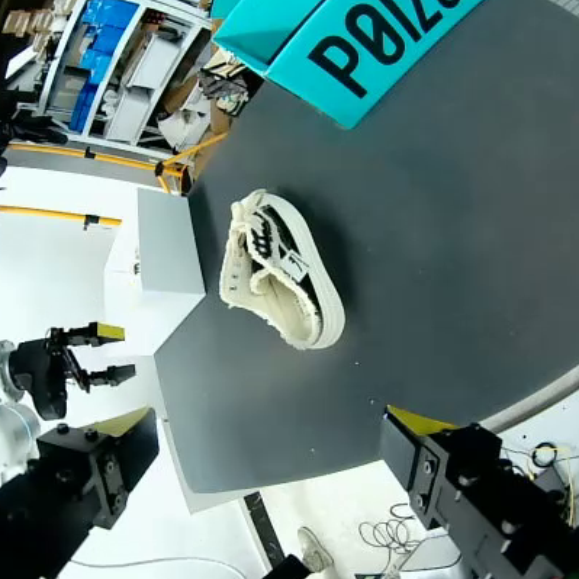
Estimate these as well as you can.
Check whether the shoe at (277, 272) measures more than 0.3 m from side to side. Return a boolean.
False
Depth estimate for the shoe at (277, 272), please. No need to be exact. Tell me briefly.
The distance between the lens and the shoe at (277, 272) is 34 cm.
